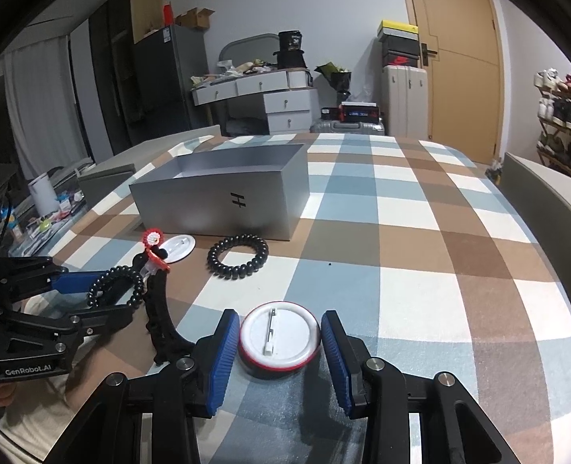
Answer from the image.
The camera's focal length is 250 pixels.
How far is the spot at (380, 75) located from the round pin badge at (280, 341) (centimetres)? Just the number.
221.3
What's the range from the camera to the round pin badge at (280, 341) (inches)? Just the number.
4.4
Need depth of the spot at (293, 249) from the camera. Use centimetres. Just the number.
20.6
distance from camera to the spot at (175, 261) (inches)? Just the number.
8.2
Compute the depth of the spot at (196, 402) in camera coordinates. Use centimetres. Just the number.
5.6
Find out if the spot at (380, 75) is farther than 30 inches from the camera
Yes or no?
yes
